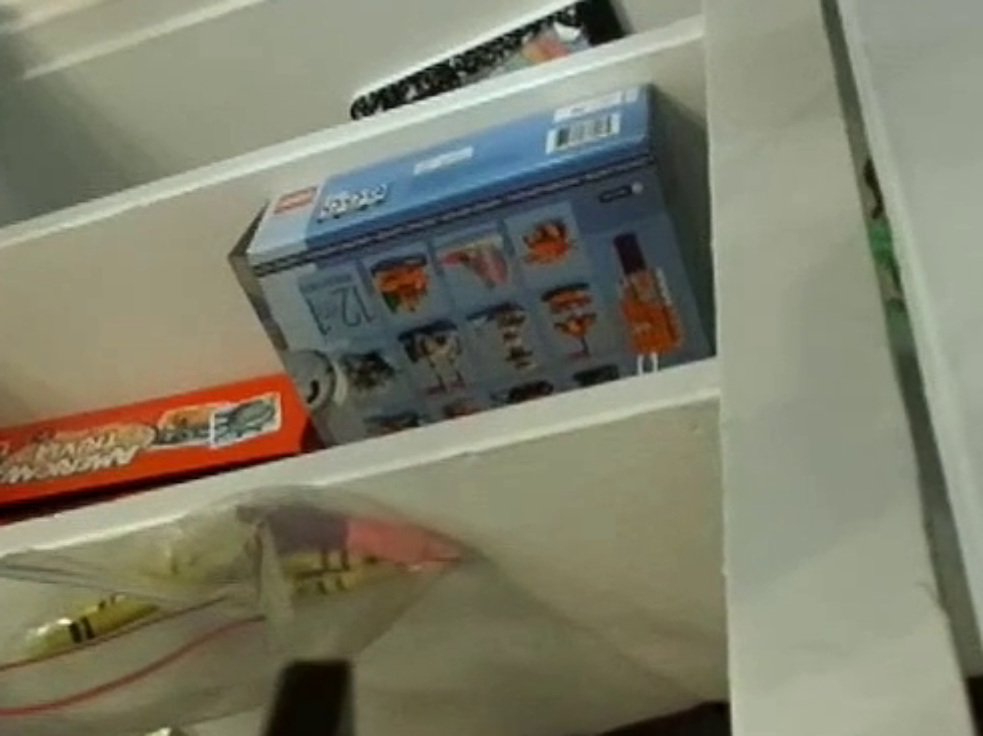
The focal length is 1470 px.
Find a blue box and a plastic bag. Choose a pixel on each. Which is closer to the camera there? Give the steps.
Blue box: at (474, 277), depth ≈ 67.1 cm
Plastic bag: at (133, 624), depth ≈ 39.7 cm
Depths: 39.7 < 67.1
Closer to the camera: plastic bag
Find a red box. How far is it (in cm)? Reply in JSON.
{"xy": [77, 454], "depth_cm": 78.5}
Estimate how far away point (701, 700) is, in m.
0.518
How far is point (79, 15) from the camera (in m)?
0.996
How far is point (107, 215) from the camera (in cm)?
74.2
